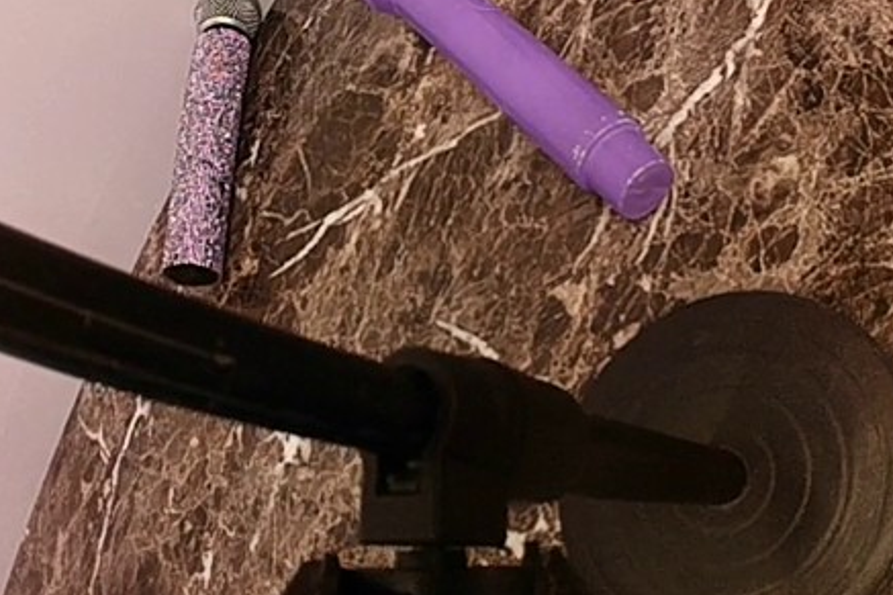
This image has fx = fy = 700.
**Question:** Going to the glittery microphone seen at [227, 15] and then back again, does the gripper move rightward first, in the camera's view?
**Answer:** No.

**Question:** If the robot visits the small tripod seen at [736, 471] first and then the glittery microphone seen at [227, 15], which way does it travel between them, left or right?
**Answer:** Left.

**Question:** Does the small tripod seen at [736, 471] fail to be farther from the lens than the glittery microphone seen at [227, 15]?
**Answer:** Yes.

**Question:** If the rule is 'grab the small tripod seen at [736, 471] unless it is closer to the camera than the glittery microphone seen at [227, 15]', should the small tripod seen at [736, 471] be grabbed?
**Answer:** No.

